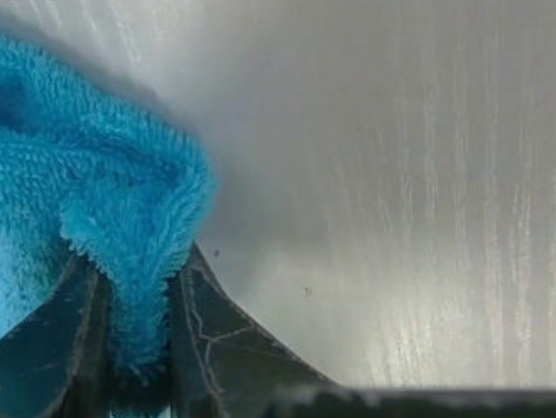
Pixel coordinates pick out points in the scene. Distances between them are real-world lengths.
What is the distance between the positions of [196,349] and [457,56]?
59mm

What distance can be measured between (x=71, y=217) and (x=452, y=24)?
0.071 metres

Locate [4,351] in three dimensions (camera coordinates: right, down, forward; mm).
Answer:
(-33, 17, 85)

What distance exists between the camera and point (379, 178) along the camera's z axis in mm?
135

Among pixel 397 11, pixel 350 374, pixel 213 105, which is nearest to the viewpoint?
pixel 397 11

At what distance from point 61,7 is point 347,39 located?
50mm

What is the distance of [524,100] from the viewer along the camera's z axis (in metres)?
0.117

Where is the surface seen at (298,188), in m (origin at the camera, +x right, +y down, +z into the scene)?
(0.003, -0.004, 0.142)

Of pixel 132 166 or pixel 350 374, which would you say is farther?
pixel 350 374

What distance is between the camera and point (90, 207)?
131mm

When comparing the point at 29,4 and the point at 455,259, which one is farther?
the point at 455,259

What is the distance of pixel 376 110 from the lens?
0.124 m

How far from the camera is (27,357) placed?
0.082m

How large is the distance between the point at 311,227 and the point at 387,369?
0.152ft

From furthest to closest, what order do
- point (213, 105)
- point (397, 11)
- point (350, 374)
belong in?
point (350, 374) > point (213, 105) > point (397, 11)

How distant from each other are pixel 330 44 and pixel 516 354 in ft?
0.263

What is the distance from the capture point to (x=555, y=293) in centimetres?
14.5

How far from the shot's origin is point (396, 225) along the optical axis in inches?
5.62

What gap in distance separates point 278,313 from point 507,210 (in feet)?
0.194

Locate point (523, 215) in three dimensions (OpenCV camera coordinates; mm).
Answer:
(41, 1, 134)

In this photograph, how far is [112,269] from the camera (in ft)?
0.397

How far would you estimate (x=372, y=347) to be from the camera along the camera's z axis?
0.562 ft

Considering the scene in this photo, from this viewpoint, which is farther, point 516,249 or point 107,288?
point 516,249
